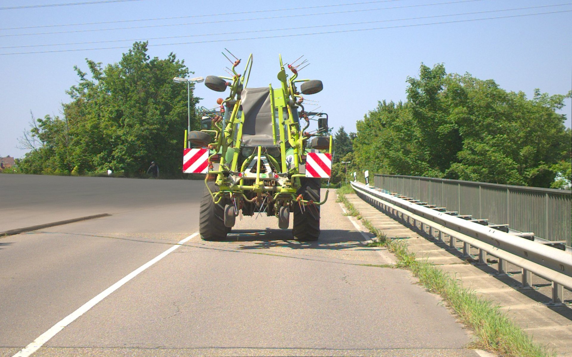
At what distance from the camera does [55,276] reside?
13603 millimetres

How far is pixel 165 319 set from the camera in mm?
9850

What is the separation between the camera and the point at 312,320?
9.81 m

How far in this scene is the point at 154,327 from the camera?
951cm

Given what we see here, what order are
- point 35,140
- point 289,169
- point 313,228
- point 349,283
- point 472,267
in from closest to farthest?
point 349,283 → point 472,267 → point 289,169 → point 313,228 → point 35,140

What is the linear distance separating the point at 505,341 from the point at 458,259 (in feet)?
23.3

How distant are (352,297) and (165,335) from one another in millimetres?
3045

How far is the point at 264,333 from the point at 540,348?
257 cm

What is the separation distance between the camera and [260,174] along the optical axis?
1750 cm

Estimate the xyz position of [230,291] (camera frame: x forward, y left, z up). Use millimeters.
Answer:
(11939, 629, -1362)

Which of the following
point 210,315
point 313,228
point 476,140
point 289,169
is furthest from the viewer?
point 476,140

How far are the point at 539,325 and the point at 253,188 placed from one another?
886 cm

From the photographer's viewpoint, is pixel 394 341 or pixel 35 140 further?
pixel 35 140

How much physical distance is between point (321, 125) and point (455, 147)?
27.3 meters

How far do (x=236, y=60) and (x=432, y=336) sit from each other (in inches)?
379

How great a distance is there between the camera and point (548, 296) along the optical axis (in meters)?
10.8

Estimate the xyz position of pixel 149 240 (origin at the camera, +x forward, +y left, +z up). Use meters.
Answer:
(19.76, 2.61, -1.26)

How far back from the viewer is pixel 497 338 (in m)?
8.12

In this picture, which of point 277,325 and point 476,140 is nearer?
point 277,325

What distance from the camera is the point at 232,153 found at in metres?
17.5

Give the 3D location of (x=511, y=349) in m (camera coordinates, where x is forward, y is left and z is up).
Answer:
(7.94, -1.77, -1.35)

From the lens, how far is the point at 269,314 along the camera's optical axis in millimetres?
10215
